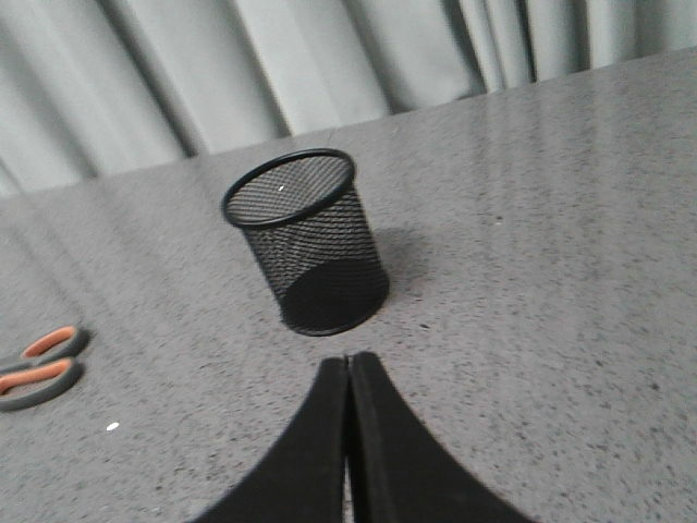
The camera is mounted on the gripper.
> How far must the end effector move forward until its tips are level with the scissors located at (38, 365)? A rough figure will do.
The forward distance from the fingertips along the gripper's axis to the scissors located at (38, 365) is 0.26 metres.
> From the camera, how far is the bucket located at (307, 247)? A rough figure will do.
From the lens, the bucket located at (307, 247) is about 0.32 metres away.
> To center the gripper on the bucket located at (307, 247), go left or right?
With respect to the fingers, the bucket located at (307, 247) is located on the left.
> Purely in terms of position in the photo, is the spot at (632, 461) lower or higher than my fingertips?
The spot at (632, 461) is lower in the photo.
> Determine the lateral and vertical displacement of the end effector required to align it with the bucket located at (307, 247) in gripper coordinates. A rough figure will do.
To line the gripper up with the bucket located at (307, 247) in its own frame, it should move 0.02 metres to the left and 0.04 metres down.
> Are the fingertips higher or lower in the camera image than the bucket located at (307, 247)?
In the camera image, the fingertips appear lower than the bucket located at (307, 247).
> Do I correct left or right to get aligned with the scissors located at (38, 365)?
To reach the scissors located at (38, 365), the hand has to go left.
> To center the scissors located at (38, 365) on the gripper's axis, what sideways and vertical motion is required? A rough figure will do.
To center the scissors located at (38, 365) on the tool axis, the gripper moves 0.24 metres to the left and 0.15 metres down.
